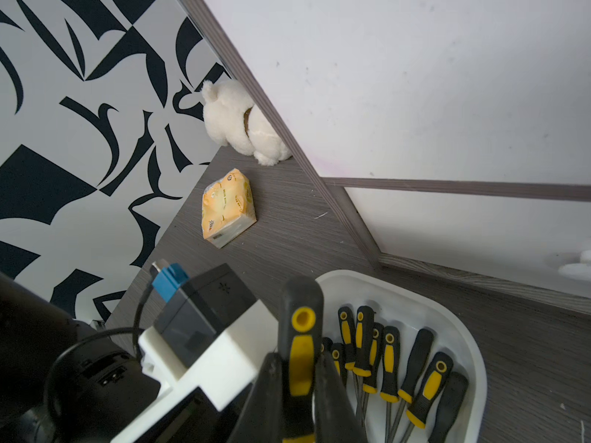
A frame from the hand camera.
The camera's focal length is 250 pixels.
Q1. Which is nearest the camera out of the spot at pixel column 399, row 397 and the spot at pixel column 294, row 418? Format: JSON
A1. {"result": "spot at pixel column 294, row 418"}

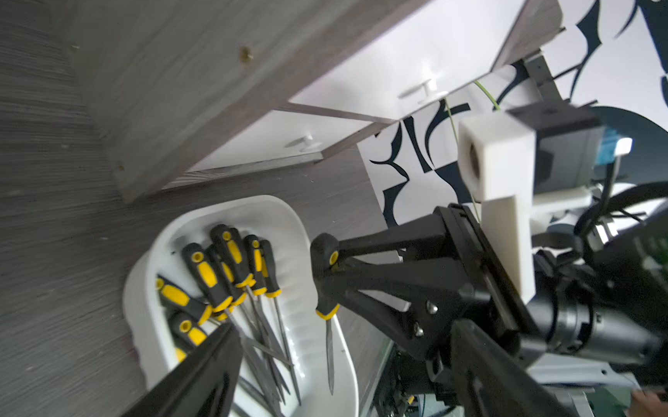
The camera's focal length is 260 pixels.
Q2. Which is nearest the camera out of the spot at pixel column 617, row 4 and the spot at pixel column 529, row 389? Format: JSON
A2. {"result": "spot at pixel column 529, row 389"}

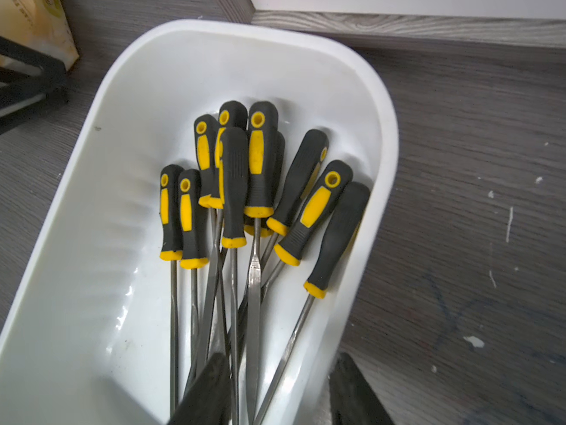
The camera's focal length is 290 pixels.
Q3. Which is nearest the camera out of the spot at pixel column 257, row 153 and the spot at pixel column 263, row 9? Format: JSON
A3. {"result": "spot at pixel column 257, row 153"}

